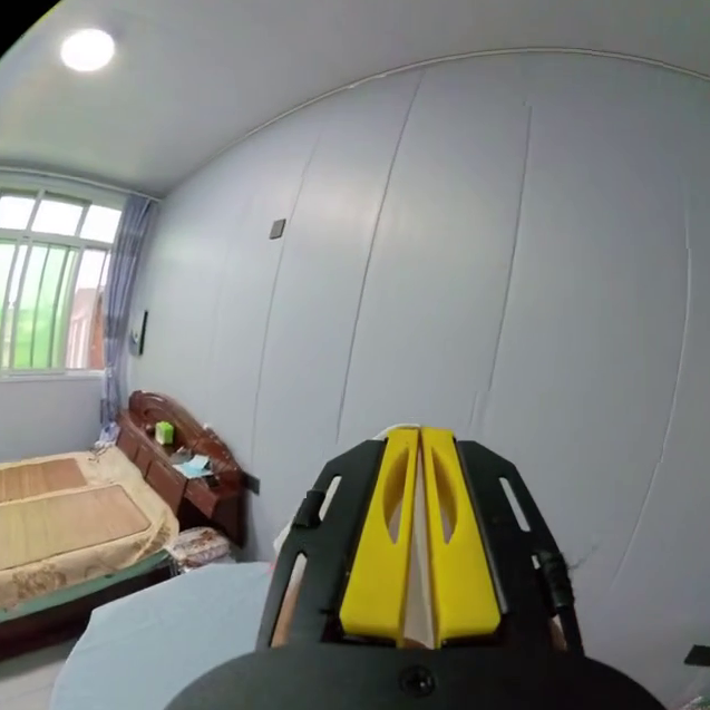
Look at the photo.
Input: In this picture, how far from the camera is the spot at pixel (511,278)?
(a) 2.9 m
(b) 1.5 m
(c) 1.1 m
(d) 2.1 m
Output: (c) 1.1 m
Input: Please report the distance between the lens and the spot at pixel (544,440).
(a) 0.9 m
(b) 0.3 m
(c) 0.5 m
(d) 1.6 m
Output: (a) 0.9 m
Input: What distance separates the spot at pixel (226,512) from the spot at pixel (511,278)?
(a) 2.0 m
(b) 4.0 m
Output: (a) 2.0 m
